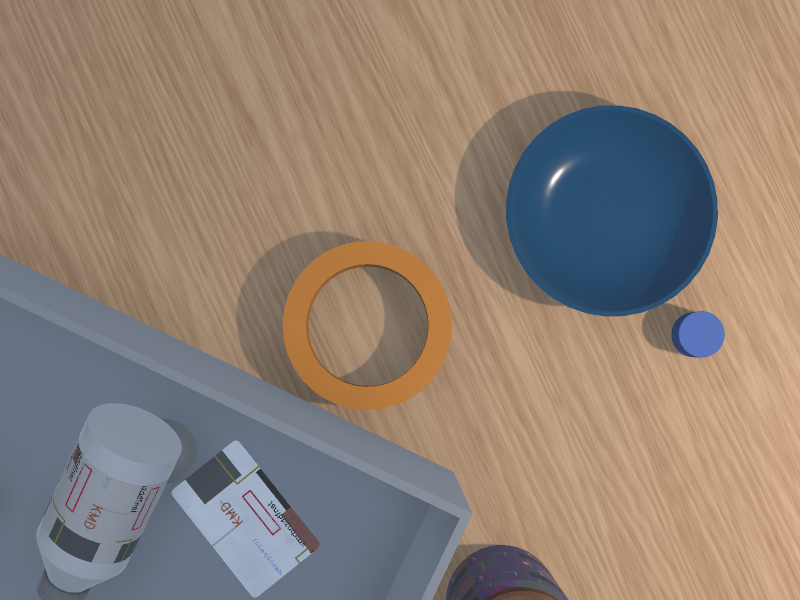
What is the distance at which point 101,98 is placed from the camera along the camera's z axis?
84.5 cm

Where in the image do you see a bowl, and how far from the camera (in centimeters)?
(611, 210), 83.9 centimeters

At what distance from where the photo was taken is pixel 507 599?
0.680m

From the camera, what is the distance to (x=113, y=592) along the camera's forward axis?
0.830 m

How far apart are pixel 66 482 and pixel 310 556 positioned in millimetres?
164

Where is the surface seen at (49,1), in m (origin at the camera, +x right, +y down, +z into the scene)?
(-0.225, -0.192, 0.848)

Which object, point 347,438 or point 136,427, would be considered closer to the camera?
point 347,438

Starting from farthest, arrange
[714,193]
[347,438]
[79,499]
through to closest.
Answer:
[714,193], [79,499], [347,438]

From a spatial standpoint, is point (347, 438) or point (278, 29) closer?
point (347, 438)

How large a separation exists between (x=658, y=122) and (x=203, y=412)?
1.107ft

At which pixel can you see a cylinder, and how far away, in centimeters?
(698, 334), 81.7 centimeters

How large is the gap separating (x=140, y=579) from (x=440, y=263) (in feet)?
0.902

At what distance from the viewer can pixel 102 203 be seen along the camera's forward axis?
0.843m

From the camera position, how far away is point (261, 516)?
2.725 ft

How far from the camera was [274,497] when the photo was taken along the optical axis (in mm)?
831

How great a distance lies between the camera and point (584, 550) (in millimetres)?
834

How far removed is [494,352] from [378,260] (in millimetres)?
96

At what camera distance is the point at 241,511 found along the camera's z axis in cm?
83.1

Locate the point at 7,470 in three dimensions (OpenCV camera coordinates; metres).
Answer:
(-0.248, 0.108, 0.833)
